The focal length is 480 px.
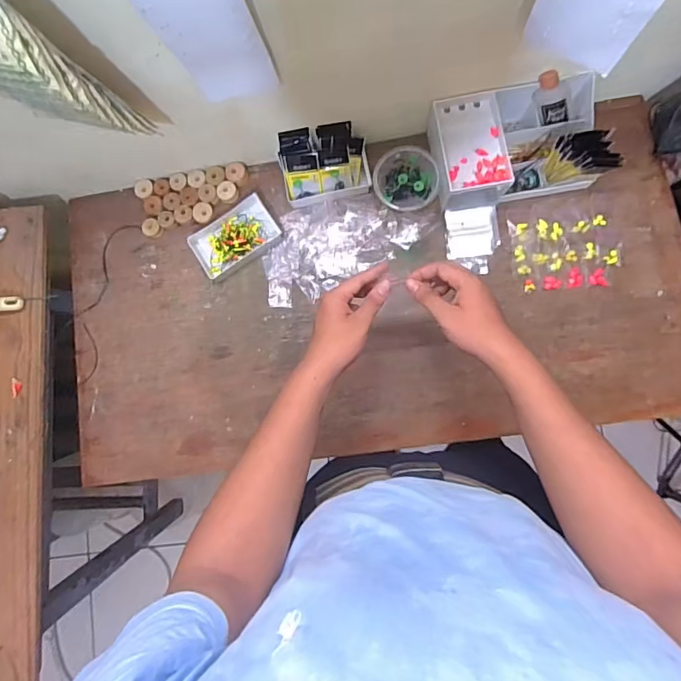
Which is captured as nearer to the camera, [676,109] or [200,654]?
[200,654]

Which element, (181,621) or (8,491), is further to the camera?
(8,491)

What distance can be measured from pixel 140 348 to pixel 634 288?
790mm

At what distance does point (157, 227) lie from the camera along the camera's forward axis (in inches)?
30.76

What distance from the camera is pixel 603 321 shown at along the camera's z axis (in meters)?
0.748

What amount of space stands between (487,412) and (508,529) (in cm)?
38.6

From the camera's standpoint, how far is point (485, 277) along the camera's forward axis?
75.9 centimetres

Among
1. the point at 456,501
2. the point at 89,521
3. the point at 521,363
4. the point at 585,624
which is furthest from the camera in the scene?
the point at 89,521

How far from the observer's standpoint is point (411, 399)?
776 mm

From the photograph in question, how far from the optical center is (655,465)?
1444 mm

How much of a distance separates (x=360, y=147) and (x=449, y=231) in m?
0.193

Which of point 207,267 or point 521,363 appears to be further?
point 207,267

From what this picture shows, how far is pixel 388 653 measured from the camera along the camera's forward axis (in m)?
0.265

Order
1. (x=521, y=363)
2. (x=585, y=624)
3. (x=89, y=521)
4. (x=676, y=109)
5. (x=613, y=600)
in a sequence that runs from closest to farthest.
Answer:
(x=585, y=624) → (x=613, y=600) → (x=521, y=363) → (x=676, y=109) → (x=89, y=521)

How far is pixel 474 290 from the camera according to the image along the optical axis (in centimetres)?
54.4

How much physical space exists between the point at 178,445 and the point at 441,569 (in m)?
0.553

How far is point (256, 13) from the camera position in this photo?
0.440 meters

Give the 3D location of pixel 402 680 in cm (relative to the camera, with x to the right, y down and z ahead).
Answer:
(2.8, 15.9, 25.1)

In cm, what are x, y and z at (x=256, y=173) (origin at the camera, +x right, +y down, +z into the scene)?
(-14.6, -28.9, 78.1)

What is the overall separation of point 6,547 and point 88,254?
0.462m

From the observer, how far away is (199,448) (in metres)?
0.787

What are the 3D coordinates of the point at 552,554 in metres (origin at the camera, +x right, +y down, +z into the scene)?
(0.145, 0.144, 0.361)
